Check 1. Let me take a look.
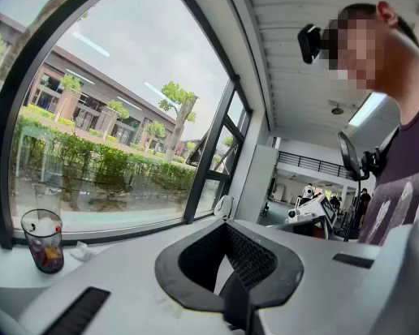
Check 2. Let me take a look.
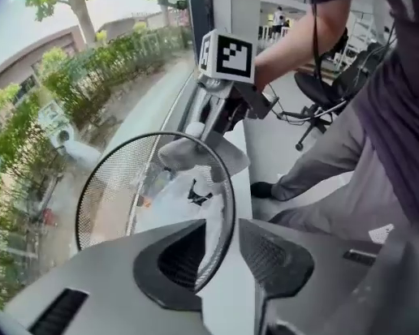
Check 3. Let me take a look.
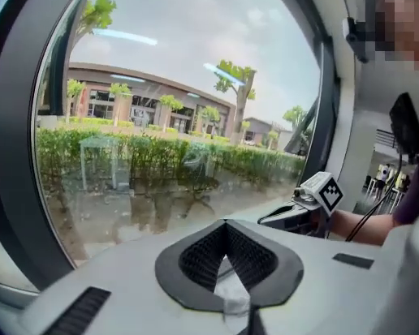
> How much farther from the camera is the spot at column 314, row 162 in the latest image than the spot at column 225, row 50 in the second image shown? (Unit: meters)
0.748 metres
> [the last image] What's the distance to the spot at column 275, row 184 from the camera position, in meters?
0.801 metres
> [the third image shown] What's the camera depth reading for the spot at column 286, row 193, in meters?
0.927 metres
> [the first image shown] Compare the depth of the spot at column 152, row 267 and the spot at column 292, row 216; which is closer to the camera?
the spot at column 292, row 216
